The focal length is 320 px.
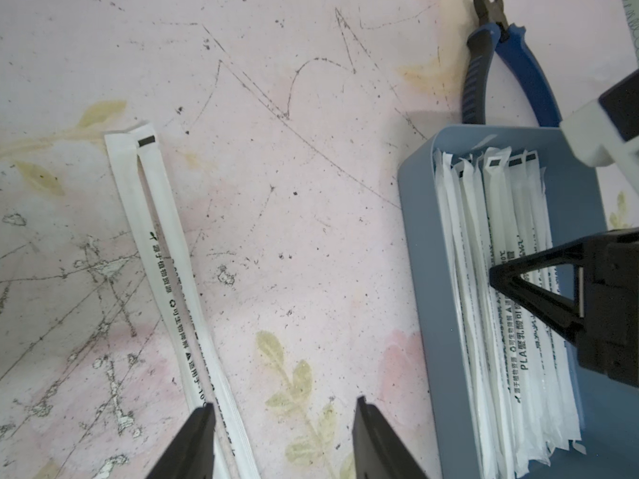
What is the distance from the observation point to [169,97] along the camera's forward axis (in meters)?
0.190

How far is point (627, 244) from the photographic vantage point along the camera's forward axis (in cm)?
18.7

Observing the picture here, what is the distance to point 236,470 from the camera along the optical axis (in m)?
0.180

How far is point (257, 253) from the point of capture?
0.202 meters

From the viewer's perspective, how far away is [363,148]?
24.9cm

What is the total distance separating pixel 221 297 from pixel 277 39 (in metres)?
0.174

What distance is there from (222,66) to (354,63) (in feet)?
0.344

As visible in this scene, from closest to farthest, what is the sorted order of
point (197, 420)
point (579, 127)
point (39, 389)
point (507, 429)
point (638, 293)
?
point (197, 420)
point (39, 389)
point (638, 293)
point (579, 127)
point (507, 429)

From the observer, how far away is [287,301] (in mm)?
207

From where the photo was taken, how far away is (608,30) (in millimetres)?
436

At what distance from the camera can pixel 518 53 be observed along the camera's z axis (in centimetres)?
32.4

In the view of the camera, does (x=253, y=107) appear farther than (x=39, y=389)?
Yes

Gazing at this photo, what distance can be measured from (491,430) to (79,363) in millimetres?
287

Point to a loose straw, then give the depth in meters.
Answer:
(188,284), 0.174 meters

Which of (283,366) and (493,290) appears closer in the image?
(283,366)

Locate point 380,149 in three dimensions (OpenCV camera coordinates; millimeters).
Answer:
(46, -66, 256)

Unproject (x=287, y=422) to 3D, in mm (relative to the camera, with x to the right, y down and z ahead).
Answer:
(-21, 107, 197)

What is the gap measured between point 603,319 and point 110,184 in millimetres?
284
